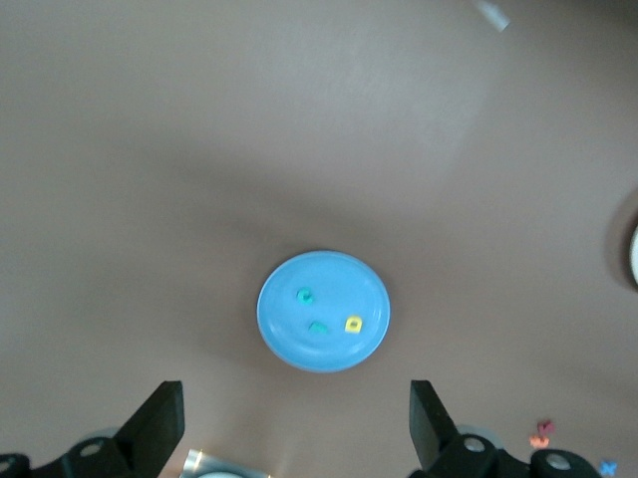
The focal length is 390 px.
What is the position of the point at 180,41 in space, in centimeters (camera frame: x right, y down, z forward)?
(-18.0, -25.7, 48.7)

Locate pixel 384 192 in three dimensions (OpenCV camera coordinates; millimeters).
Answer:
(88, -71, 544)

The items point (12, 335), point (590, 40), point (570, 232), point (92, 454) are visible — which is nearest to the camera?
point (92, 454)

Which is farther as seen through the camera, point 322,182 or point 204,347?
point 204,347

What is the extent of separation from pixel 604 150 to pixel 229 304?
579mm

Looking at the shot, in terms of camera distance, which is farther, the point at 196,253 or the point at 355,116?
the point at 196,253

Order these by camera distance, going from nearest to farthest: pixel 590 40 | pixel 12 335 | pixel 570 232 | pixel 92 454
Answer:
pixel 92 454 < pixel 590 40 < pixel 570 232 < pixel 12 335

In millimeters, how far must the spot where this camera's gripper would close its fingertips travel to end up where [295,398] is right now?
527

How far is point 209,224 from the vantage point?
0.560 metres

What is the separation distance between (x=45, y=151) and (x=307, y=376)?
512 millimetres

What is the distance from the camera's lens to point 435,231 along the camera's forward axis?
561mm

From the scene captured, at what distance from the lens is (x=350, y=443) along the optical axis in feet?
2.227

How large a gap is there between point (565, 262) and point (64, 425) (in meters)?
0.873

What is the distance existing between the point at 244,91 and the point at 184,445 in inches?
23.88

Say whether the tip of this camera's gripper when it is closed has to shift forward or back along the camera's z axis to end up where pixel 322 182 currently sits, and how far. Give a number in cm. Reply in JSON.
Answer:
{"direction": "forward", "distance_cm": 37.6}

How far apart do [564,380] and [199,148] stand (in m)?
0.682

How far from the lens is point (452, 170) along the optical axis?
53.4 cm

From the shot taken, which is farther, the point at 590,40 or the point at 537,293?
the point at 537,293

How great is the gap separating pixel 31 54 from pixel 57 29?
49 millimetres

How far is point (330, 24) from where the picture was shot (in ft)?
1.576

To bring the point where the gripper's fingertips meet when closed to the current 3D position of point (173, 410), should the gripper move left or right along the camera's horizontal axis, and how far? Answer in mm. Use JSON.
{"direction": "left", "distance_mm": 44}

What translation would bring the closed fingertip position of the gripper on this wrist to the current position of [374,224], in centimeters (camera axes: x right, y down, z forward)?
(8.6, -8.9, 39.4)

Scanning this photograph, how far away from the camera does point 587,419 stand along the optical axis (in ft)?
2.160

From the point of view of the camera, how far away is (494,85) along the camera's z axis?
1.641 feet

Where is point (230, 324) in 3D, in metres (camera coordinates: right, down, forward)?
(-0.144, 0.128, 0.609)

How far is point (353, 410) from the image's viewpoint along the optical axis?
0.657m

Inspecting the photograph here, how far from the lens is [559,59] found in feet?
1.608
